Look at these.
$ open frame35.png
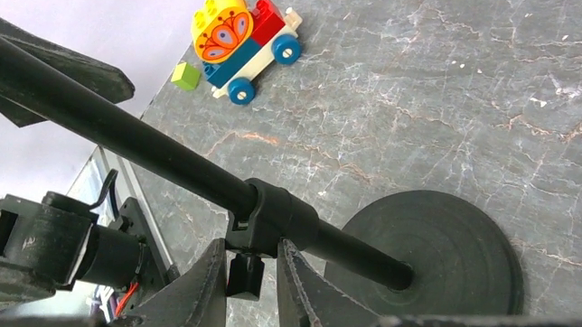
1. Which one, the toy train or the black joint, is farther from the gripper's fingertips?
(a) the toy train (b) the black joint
a
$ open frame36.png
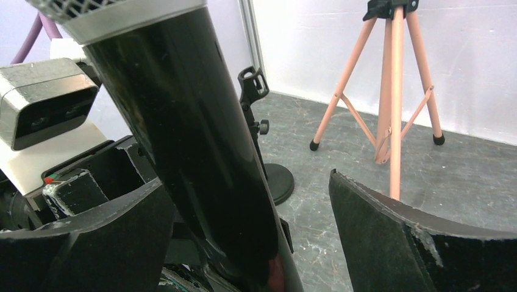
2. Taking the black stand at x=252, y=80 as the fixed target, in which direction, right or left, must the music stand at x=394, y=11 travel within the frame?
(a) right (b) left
b
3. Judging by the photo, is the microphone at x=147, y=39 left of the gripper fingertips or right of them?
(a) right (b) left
b
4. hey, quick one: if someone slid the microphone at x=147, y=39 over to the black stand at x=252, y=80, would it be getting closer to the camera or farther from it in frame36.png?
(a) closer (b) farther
b
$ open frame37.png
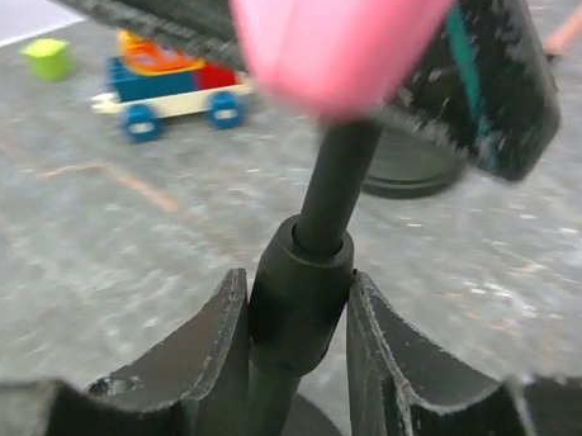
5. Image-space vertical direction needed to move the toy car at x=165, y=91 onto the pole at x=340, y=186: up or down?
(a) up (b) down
b
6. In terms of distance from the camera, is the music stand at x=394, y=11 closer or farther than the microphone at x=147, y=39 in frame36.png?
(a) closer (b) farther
b
